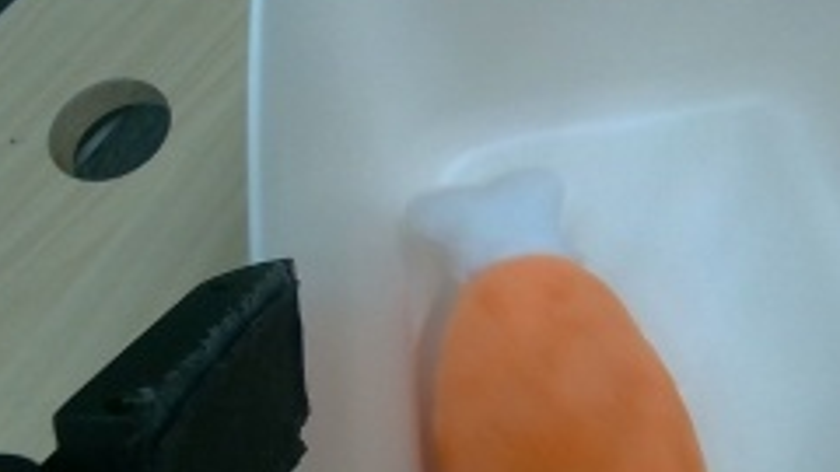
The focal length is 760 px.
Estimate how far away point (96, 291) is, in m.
0.277
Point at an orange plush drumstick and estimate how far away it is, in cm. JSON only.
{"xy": [561, 428], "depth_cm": 20.8}
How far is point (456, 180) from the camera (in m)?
0.280
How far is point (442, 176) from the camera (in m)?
0.279
